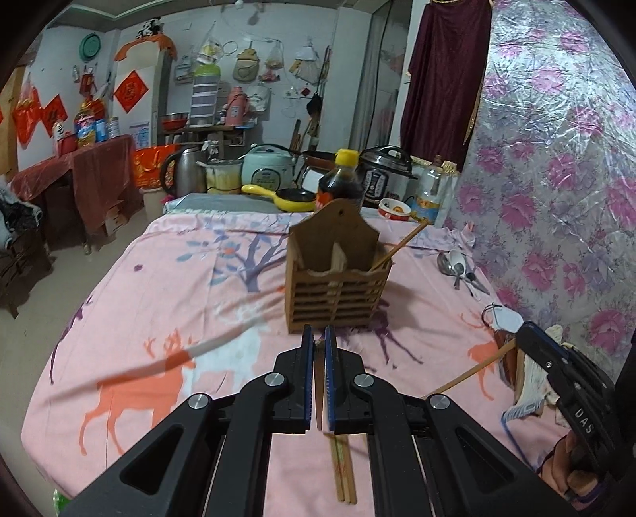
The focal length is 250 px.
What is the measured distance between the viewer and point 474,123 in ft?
1.943

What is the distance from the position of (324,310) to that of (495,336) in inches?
14.98

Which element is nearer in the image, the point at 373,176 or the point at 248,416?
the point at 248,416

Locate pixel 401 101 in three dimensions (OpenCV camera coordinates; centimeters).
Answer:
(47.8, -98.6, 111.7)

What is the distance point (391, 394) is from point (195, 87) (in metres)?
2.371

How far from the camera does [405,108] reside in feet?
3.191

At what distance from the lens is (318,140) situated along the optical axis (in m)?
2.125

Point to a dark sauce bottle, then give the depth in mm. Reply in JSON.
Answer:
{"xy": [342, 178], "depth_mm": 350}

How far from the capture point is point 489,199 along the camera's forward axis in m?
0.616

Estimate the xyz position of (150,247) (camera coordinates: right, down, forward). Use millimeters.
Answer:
(-422, -59, 502)

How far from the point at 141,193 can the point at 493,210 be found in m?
2.265

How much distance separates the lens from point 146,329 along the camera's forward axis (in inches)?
12.54

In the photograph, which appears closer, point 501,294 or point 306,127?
point 501,294

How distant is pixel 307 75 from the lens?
1825 mm

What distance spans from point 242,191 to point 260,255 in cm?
48.4

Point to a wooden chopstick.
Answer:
(318, 374)

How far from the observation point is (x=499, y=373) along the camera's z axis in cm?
33.2

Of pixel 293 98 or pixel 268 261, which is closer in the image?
pixel 268 261

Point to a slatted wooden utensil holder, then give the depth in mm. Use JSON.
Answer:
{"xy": [337, 286], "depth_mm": 349}

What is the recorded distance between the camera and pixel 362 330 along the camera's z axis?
401 millimetres
